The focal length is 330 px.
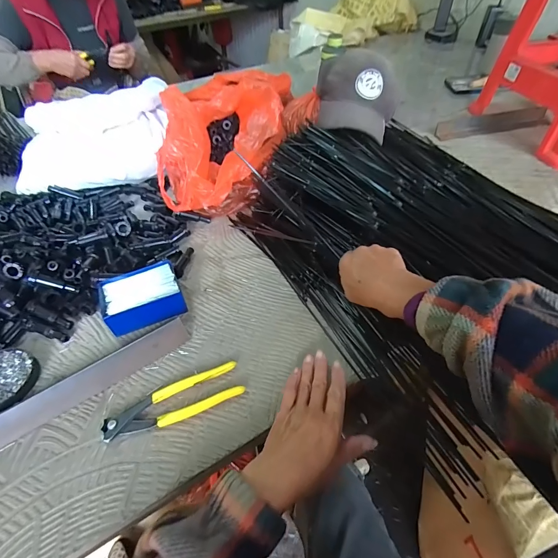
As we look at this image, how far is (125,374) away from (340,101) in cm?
62.3

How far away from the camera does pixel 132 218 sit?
65.8 cm

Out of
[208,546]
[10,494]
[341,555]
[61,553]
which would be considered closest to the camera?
[208,546]

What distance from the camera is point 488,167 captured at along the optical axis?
0.768 m

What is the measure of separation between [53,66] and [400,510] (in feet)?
6.210

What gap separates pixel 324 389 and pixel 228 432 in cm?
12.0

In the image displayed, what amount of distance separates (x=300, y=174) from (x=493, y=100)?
0.899 meters

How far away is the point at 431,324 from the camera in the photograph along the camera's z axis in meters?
0.295

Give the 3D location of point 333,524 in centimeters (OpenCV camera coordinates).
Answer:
(7.6, 33.8, 44.9)

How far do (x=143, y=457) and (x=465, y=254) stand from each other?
47.2 centimetres

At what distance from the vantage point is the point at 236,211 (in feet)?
2.177

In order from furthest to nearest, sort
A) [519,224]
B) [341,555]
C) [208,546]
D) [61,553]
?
[519,224], [341,555], [61,553], [208,546]

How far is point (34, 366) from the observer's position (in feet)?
1.427

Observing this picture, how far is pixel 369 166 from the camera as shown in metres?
0.549

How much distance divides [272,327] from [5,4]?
4.978 feet

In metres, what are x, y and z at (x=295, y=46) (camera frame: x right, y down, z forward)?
(0.084, -1.157, 1.620)

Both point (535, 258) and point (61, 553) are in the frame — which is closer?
point (61, 553)

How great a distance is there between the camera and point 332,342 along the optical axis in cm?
44.8

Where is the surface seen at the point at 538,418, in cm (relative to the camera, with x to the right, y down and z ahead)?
(18.5, 9.9, 23.2)

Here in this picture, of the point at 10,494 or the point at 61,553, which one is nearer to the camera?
the point at 61,553

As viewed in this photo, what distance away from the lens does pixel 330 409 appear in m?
0.344

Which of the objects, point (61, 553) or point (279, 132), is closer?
point (61, 553)

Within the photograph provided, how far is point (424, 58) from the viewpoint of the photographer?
60.54 inches
